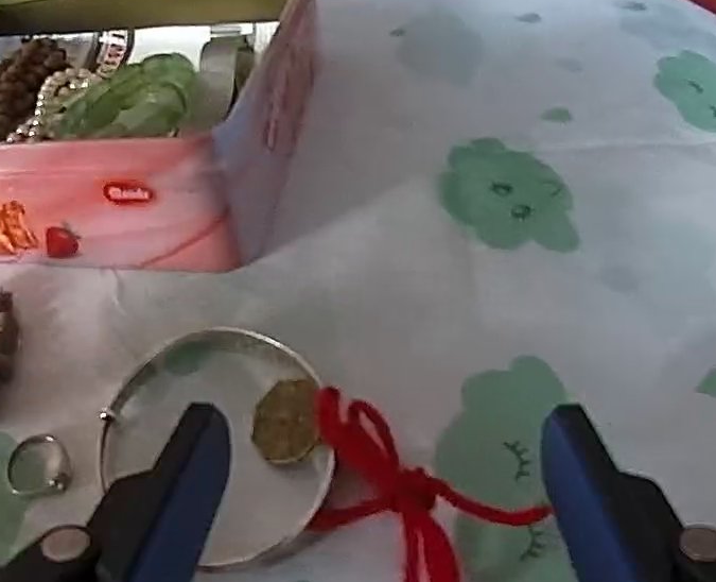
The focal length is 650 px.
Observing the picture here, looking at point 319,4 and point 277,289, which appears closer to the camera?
point 277,289

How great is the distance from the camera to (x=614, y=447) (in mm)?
150

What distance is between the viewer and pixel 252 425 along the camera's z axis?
0.163m

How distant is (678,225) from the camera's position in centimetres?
20.0

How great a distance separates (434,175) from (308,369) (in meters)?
0.095

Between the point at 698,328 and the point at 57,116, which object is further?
the point at 57,116

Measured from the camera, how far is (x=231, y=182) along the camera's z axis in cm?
18.2

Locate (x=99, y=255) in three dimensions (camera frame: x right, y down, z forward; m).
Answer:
(-0.085, -0.011, 0.201)

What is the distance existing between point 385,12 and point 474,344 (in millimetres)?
219

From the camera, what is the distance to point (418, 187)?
0.224m

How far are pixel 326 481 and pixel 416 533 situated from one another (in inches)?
1.02

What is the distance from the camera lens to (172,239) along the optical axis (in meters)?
0.192

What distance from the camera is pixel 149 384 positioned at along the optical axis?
0.568 ft

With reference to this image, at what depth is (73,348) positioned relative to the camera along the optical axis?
183 mm

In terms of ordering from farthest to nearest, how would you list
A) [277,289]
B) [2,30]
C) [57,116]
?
1. [2,30]
2. [57,116]
3. [277,289]

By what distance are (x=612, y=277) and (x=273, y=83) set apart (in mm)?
126

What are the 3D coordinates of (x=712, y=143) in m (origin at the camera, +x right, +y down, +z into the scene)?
(0.141, -0.057, 0.228)

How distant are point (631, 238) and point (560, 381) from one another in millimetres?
63

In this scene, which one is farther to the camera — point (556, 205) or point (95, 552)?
point (556, 205)

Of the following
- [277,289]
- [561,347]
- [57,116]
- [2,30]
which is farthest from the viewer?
[2,30]

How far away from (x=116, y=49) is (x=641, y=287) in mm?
273

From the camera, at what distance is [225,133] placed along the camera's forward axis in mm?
173

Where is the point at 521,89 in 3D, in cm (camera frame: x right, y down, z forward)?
(7.0, -8.6, 26.5)
